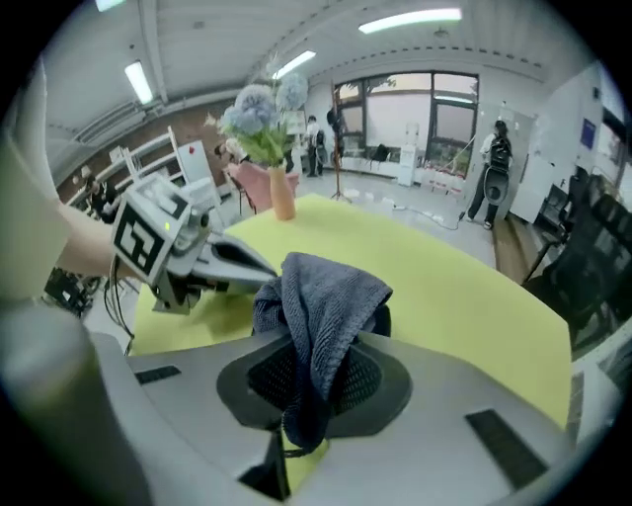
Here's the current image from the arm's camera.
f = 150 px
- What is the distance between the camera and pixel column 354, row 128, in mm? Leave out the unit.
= 3404
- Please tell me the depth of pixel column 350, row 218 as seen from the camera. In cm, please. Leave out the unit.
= 35.2
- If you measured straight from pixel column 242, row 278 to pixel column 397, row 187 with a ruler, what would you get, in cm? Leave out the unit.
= 355.9
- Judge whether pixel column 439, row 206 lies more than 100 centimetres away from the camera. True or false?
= True.
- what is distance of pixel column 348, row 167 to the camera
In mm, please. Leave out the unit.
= 3935
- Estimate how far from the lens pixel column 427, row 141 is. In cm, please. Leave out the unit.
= 237.0
